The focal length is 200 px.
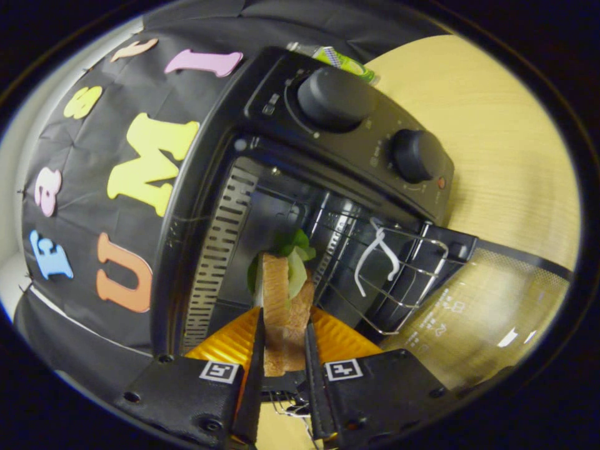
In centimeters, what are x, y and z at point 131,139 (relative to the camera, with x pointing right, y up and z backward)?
(-62.7, 39.1, -51.1)

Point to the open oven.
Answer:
(316, 155)

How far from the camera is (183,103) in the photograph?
518 millimetres

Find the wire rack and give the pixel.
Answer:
(420, 271)

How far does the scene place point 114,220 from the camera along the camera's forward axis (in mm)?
531

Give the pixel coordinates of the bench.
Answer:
(504, 137)

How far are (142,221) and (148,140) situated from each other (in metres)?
0.340

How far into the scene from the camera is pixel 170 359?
55mm

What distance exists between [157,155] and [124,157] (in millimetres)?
169

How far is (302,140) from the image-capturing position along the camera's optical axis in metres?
0.081

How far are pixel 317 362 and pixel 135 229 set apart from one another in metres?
0.757

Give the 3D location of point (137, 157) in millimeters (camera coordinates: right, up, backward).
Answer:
(-579, 294, -529)

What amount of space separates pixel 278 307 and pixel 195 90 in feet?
2.673

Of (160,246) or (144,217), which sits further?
(144,217)

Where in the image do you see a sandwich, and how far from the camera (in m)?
(282, 306), 0.112 m

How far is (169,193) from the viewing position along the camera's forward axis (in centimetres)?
56.4

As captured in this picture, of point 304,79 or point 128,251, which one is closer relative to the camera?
point 304,79

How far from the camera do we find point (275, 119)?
74mm

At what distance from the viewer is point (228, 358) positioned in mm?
71

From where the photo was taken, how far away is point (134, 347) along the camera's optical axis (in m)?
0.534
